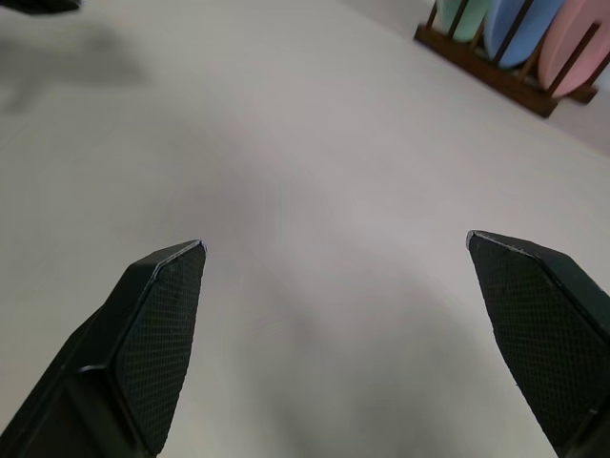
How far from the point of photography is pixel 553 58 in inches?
14.92

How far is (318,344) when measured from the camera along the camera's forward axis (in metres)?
0.16

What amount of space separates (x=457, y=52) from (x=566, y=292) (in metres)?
0.47

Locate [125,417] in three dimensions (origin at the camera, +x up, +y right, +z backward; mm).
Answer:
(-31, -29, -61)

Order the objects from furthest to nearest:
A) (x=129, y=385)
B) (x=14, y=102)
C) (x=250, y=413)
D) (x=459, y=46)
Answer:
(x=459, y=46)
(x=14, y=102)
(x=250, y=413)
(x=129, y=385)

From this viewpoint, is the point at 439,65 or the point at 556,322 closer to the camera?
the point at 556,322

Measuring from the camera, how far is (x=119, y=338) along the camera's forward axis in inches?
2.37

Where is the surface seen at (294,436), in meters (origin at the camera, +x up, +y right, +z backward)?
(-0.077, -0.002, -0.139)

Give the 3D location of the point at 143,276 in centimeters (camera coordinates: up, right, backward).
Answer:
(-0.9, -3.0, -7.2)

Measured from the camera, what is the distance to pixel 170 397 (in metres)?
0.07

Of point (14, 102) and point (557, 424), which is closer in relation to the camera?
point (557, 424)

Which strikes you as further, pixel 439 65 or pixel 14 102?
pixel 439 65

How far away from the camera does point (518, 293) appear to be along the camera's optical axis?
0.262 feet

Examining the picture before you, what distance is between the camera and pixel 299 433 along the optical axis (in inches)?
5.50

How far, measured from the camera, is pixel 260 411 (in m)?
0.14

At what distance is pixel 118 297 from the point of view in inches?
2.66

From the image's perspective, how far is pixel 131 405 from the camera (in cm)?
6.1

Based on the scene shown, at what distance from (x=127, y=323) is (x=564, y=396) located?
0.254 ft

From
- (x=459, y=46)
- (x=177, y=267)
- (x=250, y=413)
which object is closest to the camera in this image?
(x=177, y=267)

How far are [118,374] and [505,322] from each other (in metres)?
0.08

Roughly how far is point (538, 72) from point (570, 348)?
1.452 feet
